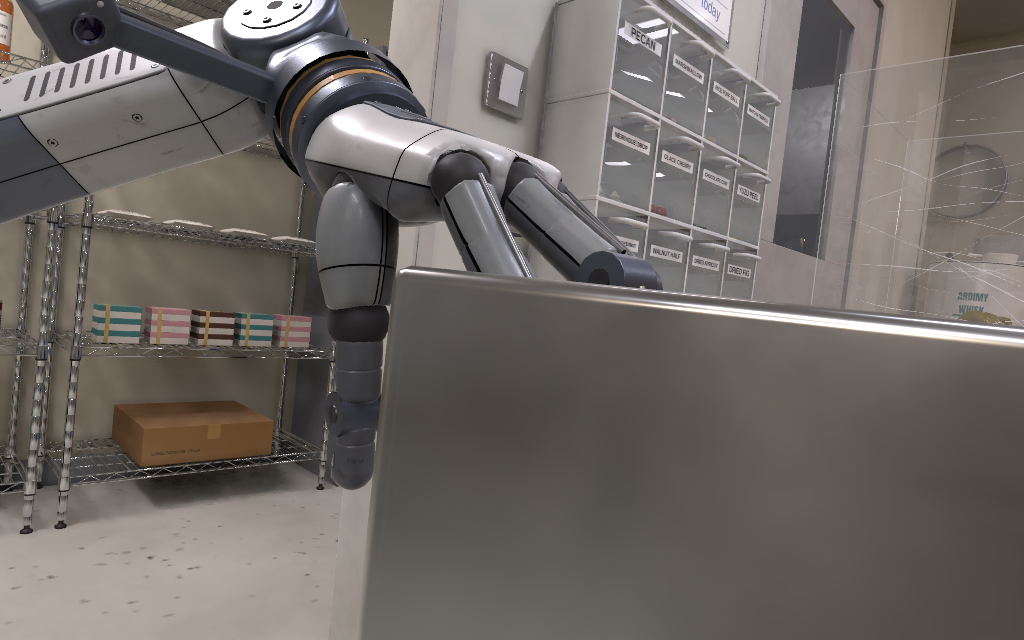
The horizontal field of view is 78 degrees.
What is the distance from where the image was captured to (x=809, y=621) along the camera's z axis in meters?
0.117

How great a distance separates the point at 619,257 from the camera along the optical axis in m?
0.163

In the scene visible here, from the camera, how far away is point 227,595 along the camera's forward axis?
164.1cm

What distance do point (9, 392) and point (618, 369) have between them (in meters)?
2.688

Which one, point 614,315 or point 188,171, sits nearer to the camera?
point 614,315

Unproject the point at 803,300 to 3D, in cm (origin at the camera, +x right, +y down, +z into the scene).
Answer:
(94.6, -6.3, 204.5)

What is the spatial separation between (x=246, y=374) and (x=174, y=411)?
0.402m

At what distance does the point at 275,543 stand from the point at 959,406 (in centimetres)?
216.3

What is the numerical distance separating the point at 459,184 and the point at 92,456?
2.483 metres

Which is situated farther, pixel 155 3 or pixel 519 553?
pixel 155 3

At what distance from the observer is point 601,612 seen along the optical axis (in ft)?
0.423

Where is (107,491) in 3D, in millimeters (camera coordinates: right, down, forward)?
(-1454, 616, 2264)

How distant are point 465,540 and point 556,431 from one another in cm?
3.2

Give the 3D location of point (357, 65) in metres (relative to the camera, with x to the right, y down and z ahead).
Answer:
(-0.063, -0.104, 0.258)

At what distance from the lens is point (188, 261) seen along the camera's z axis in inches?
99.09

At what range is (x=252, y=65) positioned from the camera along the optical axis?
28.6cm

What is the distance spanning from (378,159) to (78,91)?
0.181 m

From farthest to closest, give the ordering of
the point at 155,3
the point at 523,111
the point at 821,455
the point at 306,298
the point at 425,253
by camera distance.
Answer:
1. the point at 306,298
2. the point at 155,3
3. the point at 523,111
4. the point at 425,253
5. the point at 821,455

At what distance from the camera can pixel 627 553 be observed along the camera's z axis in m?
0.127

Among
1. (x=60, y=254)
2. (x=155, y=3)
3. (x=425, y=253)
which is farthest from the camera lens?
(x=155, y=3)

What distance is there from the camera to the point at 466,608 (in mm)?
138

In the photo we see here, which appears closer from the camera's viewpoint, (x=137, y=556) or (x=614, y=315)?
(x=614, y=315)

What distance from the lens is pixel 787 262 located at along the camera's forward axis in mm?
1924
